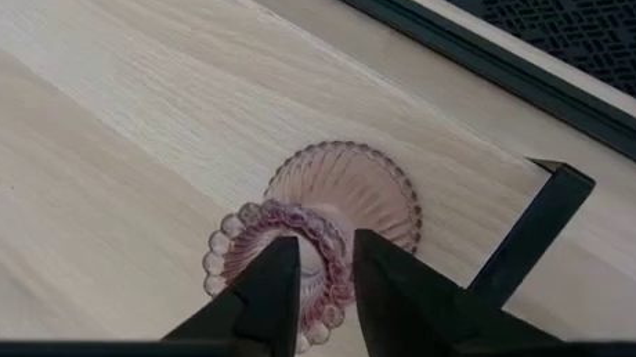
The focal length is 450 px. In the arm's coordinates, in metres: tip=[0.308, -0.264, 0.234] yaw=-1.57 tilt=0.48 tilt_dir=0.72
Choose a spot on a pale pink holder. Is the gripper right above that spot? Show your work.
Pale pink holder: at (351, 170)
Where the gripper would land: (375, 215)
Gap right in the picture ≈ -0.007 m
Gap up in the picture ≈ 0.019 m
Picture right, in the arm's axes = (cos(yaw), sin(yaw)) = (cos(-1.57), sin(-1.57)) = (0.001, -1.000)
Picture up, in the arm's axes = (-sin(yaw), cos(yaw)) = (1.000, 0.001)
Move = gap right · picture right + gap up · picture up = -0.007 · (0.001, -1.000) + 0.019 · (1.000, 0.001) = (0.019, 0.007) m
Target = tip + move = (0.308, -0.264) + (0.019, 0.007) = (0.327, -0.257) m
Length of the move = √(0.019² + 0.007²) = 0.02025 m
Lined up (within 0.02 m)? 0.02025 ≥ 0.02, so no
